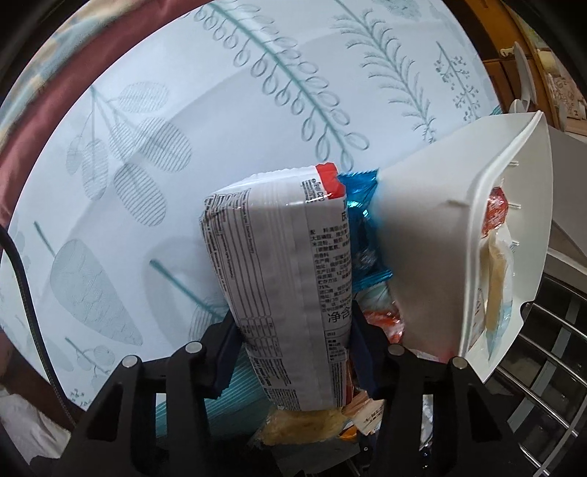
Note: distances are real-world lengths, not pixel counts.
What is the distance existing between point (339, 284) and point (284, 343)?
3.7 centimetres

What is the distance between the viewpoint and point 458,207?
61mm

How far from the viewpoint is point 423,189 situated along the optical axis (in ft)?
0.27

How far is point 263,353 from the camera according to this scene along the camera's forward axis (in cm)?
9.9

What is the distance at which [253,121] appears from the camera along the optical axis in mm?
105

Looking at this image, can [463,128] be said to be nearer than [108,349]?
No

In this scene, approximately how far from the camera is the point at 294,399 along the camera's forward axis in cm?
11.6

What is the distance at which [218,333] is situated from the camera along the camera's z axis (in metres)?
0.09

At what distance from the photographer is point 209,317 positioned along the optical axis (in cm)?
13.1

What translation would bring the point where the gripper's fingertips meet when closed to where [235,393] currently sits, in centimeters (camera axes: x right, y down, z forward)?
(-4.7, 8.7, 2.8)

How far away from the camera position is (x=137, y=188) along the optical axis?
9.7cm

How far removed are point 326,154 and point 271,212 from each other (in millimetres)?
70

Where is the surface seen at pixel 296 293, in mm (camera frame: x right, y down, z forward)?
(2, 17, 84)

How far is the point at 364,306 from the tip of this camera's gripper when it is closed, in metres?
0.06

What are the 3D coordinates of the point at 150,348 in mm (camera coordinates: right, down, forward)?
(-98, 69, 125)

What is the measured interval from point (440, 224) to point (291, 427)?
198mm

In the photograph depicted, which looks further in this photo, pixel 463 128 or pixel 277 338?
pixel 463 128

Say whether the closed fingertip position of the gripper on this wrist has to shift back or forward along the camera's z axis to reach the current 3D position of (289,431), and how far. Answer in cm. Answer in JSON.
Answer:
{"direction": "forward", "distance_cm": 2.7}

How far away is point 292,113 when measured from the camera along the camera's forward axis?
10.9cm

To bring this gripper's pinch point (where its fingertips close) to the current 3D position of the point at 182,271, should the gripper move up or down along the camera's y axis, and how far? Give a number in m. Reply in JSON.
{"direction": "up", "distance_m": 0.022}

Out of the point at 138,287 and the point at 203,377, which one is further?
the point at 138,287

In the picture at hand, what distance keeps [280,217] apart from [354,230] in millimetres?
63

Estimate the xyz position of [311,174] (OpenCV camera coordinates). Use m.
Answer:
(0.007, -0.028, 0.080)

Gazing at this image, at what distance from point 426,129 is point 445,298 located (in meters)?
0.13

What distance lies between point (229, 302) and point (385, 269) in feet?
0.33

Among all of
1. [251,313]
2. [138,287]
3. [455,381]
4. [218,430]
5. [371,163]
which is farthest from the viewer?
[218,430]

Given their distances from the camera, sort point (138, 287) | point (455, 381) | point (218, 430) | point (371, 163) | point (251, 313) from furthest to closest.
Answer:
point (218, 430) → point (371, 163) → point (138, 287) → point (251, 313) → point (455, 381)
